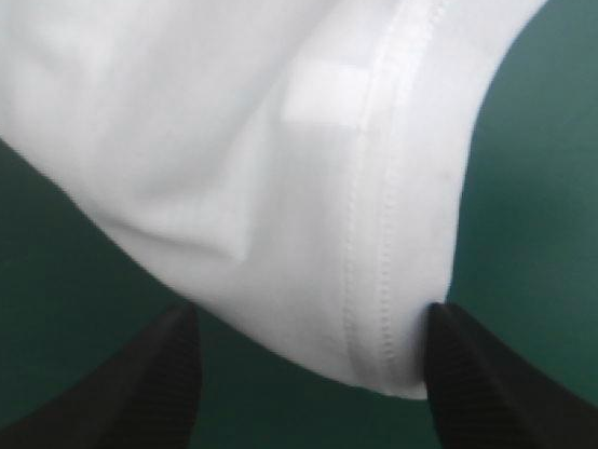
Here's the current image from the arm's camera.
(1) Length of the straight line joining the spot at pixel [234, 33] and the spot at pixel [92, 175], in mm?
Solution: 47
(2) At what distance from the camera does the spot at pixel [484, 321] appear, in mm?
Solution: 141
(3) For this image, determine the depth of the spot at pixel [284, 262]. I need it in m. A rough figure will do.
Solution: 0.12
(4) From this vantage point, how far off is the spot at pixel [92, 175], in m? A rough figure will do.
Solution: 0.12
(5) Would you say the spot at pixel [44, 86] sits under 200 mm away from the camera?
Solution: Yes
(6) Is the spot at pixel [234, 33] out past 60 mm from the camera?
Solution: Yes
